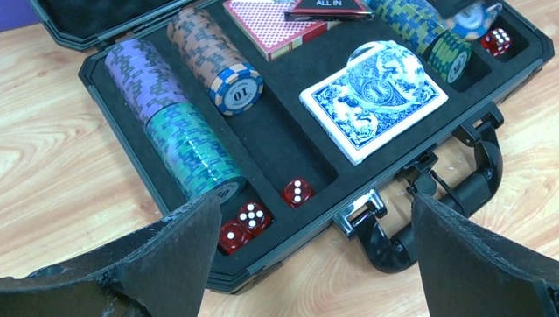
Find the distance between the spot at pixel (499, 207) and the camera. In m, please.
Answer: The camera is 0.291 m from the spot at pixel (499, 207).
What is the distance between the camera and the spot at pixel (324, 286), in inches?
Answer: Depth: 10.8 in.
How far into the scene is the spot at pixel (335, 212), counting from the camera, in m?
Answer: I'd estimate 0.243 m.
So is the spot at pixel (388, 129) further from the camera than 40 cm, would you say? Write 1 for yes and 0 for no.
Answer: 0
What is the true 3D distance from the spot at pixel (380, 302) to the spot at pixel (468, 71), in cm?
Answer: It's about 20.1 cm.
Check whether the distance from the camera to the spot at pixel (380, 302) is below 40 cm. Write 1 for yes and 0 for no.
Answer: 1
